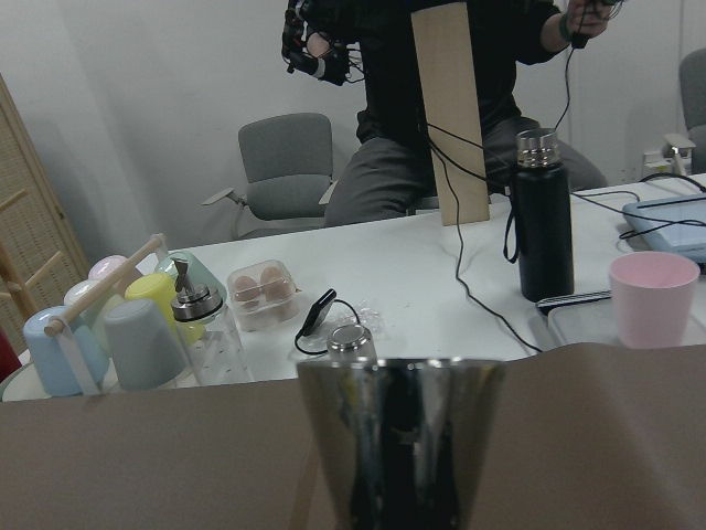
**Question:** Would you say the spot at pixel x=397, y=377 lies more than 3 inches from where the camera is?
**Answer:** yes

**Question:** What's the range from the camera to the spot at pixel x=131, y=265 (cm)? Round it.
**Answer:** The depth is 66 centimeters.

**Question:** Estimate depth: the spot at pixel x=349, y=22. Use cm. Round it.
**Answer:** The depth is 115 centimeters.

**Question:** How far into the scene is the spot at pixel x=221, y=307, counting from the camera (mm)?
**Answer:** 538 millimeters.

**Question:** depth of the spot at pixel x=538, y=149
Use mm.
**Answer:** Approximately 626 millimeters.

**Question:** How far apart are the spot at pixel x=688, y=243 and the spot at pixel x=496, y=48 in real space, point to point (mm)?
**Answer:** 715 millimeters or so.

